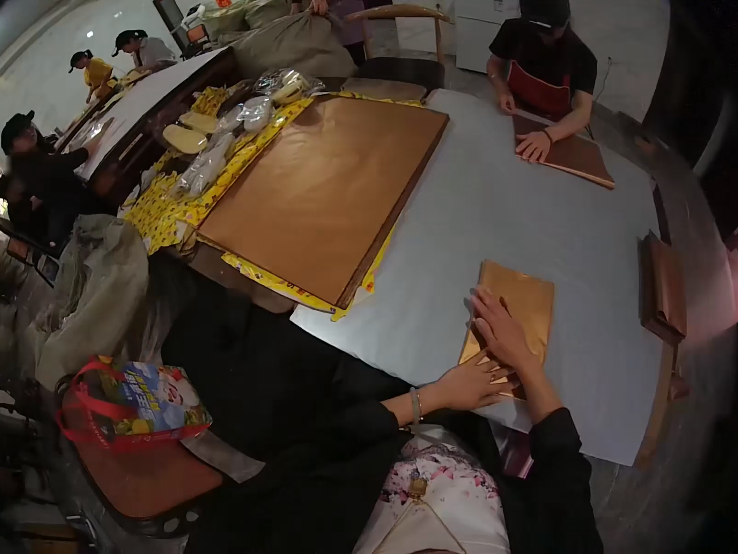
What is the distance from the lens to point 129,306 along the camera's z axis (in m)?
0.562

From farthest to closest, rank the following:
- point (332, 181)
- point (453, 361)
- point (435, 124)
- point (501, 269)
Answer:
point (435, 124) > point (332, 181) > point (501, 269) > point (453, 361)

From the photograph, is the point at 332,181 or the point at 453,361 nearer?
the point at 453,361

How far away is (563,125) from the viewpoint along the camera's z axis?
67.0 centimetres

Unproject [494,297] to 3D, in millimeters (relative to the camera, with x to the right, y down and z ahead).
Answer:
(247, 38, 516)

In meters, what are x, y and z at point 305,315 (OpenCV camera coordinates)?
(-0.130, 0.079, 0.565)

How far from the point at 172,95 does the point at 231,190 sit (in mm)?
721

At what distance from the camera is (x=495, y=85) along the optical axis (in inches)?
30.73

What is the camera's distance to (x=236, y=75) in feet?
3.574

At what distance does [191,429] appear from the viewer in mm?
481

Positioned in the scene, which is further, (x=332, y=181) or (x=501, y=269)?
(x=332, y=181)

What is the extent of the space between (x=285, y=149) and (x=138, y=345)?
0.757 meters

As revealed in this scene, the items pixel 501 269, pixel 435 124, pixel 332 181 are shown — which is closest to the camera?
pixel 501 269

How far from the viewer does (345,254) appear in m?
0.814

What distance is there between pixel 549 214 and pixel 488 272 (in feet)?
0.939

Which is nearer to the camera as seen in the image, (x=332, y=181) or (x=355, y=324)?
(x=355, y=324)

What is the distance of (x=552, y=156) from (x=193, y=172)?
3.708 feet

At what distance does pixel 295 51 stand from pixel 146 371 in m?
1.417

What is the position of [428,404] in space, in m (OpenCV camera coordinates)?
(0.101, 0.205, 0.422)

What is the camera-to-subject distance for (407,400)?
0.422 meters

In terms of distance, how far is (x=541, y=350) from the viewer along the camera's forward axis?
0.467m

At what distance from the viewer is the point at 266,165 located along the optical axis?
2.546ft

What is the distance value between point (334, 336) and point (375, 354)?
8.8cm
